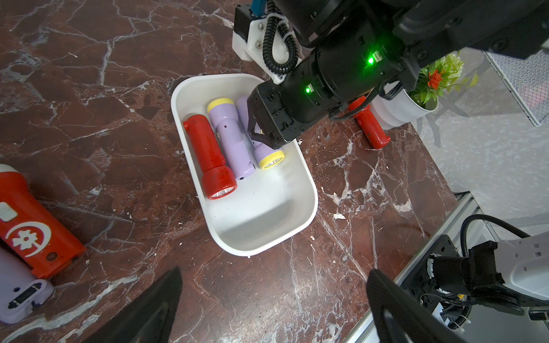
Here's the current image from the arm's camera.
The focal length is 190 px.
gripper-frame up/down to the lavender flashlight near [222, 110]	up 3.1 cm
gripper advance needed to reach the lavender flashlight near [222, 110]	24.5 cm
fingertip approach distance the white tub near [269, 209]	20.0 cm
approach-axis distance from the jaw tips to the plain red cylindrical flashlight near [218, 177]	17.1 cm
the plain red cylindrical flashlight near [218, 177] lateral side vs the fingertips	left
